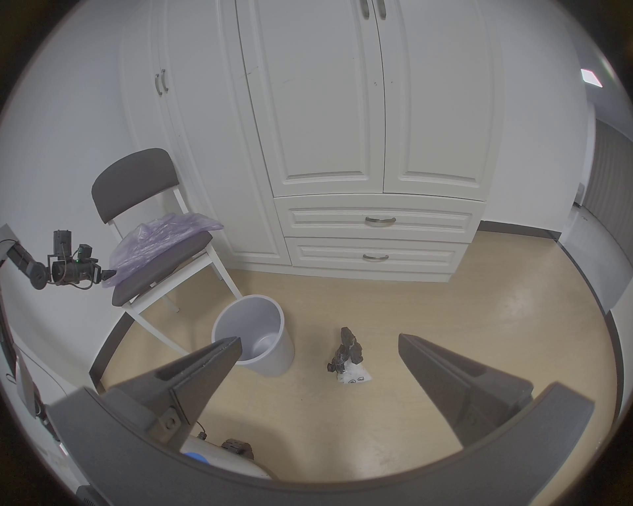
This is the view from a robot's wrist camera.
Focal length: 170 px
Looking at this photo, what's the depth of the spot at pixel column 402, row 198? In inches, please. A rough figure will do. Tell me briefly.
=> The spot at pixel column 402, row 198 is at a depth of 20 in.
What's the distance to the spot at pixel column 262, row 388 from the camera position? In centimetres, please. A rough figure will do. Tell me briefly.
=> The distance from the camera to the spot at pixel column 262, row 388 is 49 cm.
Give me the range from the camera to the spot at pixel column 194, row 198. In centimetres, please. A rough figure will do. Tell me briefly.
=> The spot at pixel column 194, row 198 appears at a camera distance of 71 cm.
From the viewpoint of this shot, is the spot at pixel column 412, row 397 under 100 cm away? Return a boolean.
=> true
